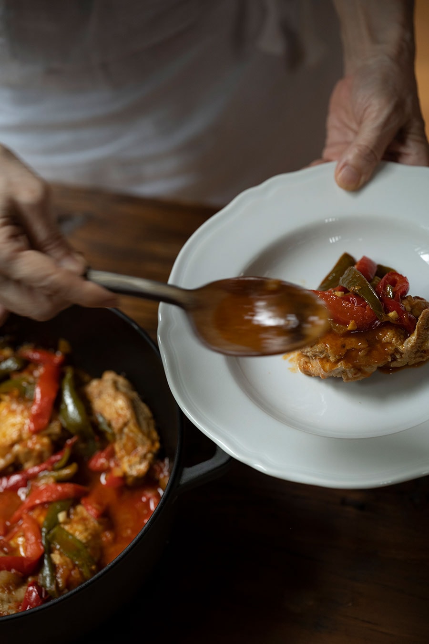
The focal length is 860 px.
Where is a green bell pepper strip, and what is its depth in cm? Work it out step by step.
Pixel: (47, 559)
Endpoints: (49, 594), (56, 501)
Apparent size = √((56 − 49)² + (594 − 501)²) = 93 px
Actual size ≈ 6.1 cm
Distance from the camera = focal length × actual size ÷ apparent size = 860 × 6.1 ÷ 93 = 56.4 cm
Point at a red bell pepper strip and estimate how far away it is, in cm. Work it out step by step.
Pixel: (49, 496)
Endpoints: (10, 518), (82, 485)
Apparent size = √((82 − 10)² + (518 − 485)²) = 79 px
Actual size ≈ 5.4 cm
Distance from the camera = focal length × actual size ÷ apparent size = 860 × 5.4 ÷ 79 = 58.8 cm
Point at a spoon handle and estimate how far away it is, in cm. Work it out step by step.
Pixel: (141, 288)
Endpoints: (86, 275), (193, 299)
Apparent size = √((193 − 86)² + (299 − 275)²) = 110 px
Actual size ≈ 6.5 cm
Distance from the camera = focal length × actual size ÷ apparent size = 860 × 6.5 ÷ 110 = 50.8 cm
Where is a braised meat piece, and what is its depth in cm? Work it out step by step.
Pixel: (125, 422)
Endpoints: (104, 372), (147, 471)
Apparent size = √((147 − 104)² + (471 − 372)²) = 108 px
Actual size ≈ 7.7 cm
Distance from the camera = focal length × actual size ÷ apparent size = 860 × 7.7 ÷ 108 = 61.3 cm
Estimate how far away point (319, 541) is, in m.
0.59
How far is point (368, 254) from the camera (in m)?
0.62
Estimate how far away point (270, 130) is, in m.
0.82
